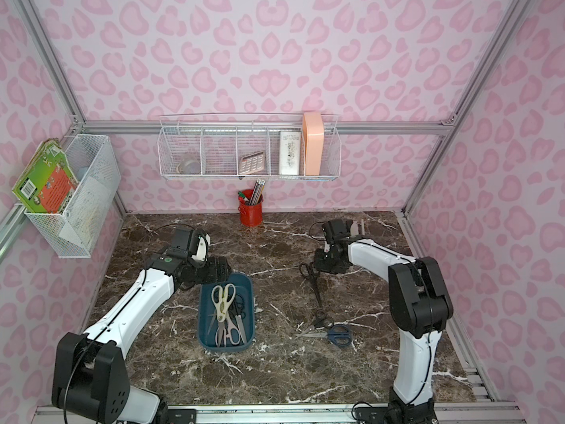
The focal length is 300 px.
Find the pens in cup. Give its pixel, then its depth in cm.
(258, 190), 113.9 cm
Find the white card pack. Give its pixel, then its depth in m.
(289, 142), 0.934 m
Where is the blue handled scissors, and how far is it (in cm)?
(322, 327), 91.6 cm
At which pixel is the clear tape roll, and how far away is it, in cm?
(187, 167), 94.5 cm
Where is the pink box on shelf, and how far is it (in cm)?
(313, 130), 82.6 cm
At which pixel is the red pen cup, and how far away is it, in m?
(250, 215), 1.174 m
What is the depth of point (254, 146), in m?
1.00
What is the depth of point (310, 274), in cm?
103.6
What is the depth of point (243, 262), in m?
1.07
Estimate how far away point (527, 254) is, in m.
0.75
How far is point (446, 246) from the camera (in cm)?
105.1
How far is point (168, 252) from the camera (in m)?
0.67
